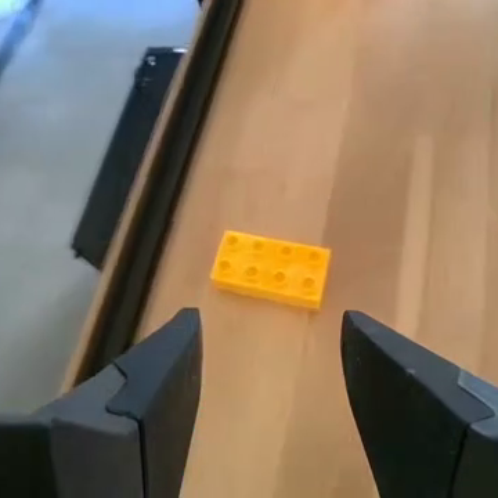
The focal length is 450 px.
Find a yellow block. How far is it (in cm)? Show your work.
Position in the image: (270, 267)
Opposite edges: (216, 258), (326, 280)
Apparent size = √((326 - 216)² + (280 - 258)²) = 112 px
Physical size ≈ 6.5 cm
Depth = focal length · physical size / apparent size = 450 · 6.5 / 112 = 26.1 cm
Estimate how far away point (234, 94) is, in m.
0.350
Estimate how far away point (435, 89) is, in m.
0.319
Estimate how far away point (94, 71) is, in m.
1.615
